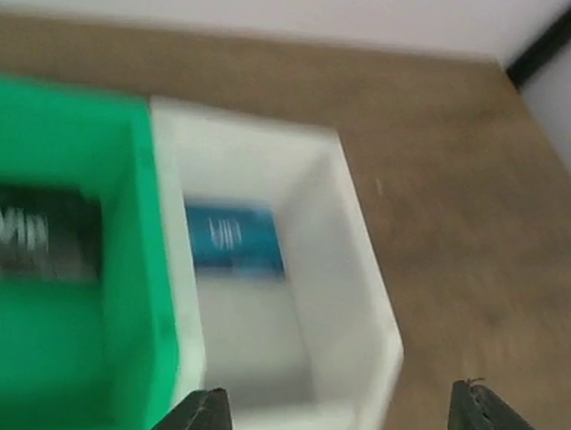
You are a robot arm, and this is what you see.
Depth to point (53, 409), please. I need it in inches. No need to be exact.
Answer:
12
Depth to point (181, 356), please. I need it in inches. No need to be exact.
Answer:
10
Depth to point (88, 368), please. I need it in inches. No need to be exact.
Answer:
12
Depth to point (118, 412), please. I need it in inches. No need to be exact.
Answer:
11
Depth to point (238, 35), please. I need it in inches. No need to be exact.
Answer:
20
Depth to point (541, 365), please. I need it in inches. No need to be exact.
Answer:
18
